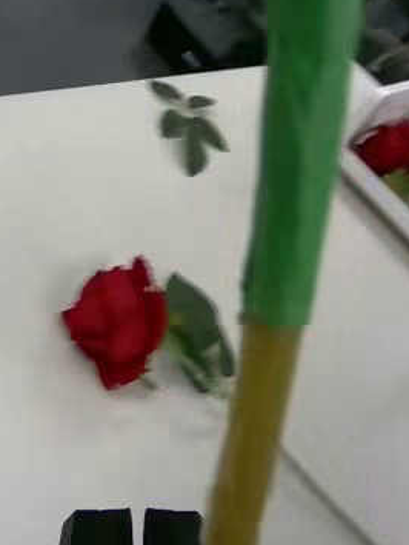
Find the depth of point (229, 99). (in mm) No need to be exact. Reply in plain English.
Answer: Close to 824 millimetres.
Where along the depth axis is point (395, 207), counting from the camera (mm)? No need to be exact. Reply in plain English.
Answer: Looks like 810 millimetres.
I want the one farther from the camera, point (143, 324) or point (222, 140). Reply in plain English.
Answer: The farther one is point (222, 140).
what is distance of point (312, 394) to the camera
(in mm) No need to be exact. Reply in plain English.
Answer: Around 560 millimetres.
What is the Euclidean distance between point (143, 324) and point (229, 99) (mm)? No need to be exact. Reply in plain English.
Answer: Around 495 millimetres.
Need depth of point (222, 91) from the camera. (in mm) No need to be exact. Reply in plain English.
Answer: Depth: 825 millimetres.
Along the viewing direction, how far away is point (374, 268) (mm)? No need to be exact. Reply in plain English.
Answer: Point (374, 268) sits about 757 millimetres away.
